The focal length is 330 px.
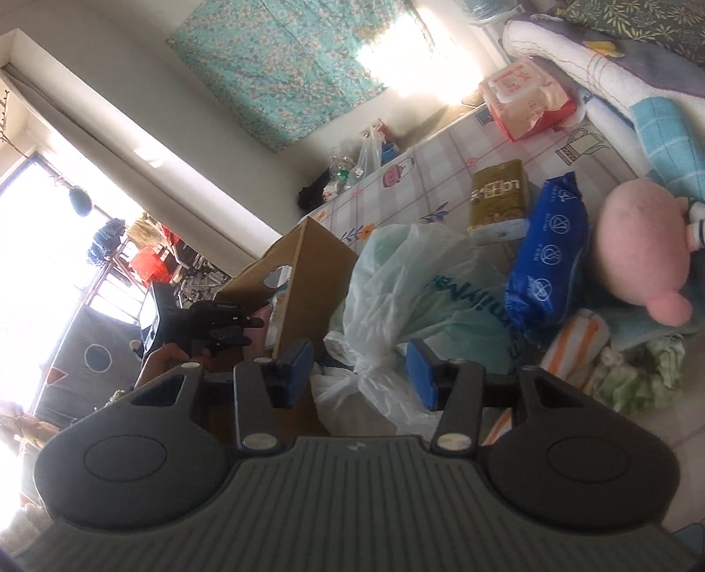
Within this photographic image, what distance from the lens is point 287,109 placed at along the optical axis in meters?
1.796

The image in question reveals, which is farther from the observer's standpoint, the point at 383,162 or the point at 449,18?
the point at 383,162

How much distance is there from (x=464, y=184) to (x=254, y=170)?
5.505 feet

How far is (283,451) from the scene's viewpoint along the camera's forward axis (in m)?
0.055

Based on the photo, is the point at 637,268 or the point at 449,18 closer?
the point at 637,268

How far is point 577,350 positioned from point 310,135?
2.023 metres

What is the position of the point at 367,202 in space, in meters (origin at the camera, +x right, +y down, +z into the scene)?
(0.019, -0.132, 0.641)

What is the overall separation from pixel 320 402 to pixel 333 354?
0.165ft

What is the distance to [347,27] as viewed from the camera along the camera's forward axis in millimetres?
1417

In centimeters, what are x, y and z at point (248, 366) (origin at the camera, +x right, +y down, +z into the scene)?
(-3.2, 2.8, 9.0)

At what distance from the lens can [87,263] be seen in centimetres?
208.2

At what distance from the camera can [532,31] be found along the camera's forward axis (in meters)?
0.357

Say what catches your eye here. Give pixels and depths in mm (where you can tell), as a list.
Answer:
- red-white wipes pack (528, 97): 361 mm
- pale green plastic bag (422, 286): 272 mm
- pink plush toy (643, 242)
- gold packet (500, 198): 265 mm
- blue tissue pack (550, 260): 203 mm

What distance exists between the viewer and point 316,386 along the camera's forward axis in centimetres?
30.6

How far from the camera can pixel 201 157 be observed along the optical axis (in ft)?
5.196

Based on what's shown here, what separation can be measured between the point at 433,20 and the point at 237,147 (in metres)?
1.351

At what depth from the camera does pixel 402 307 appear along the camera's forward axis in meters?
0.260

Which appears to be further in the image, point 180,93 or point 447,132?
point 180,93
